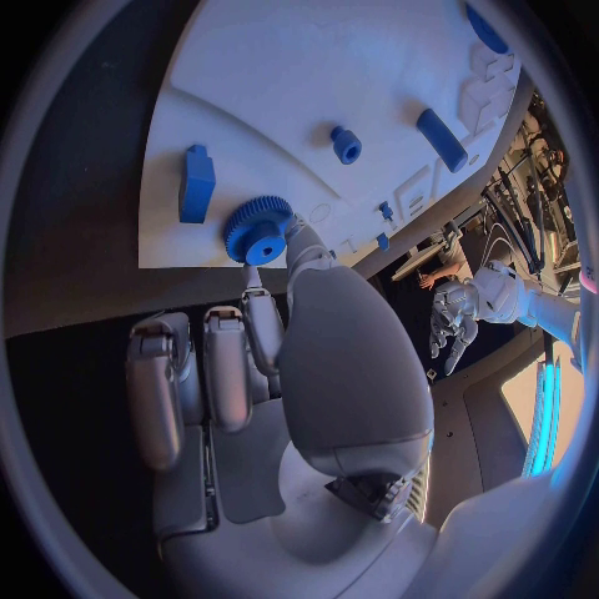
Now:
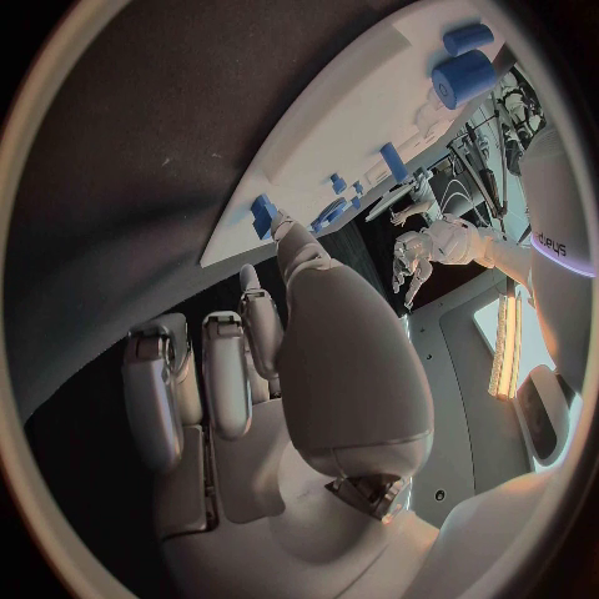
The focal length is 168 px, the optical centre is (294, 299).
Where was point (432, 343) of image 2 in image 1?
[454, 419]
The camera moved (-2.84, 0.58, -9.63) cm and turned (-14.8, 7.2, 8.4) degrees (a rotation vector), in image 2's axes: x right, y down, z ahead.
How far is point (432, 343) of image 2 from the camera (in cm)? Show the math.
Same point in image 1: (454, 419)
Lens distortion: too large to triangulate
Estimated depth ~ 172.7 cm
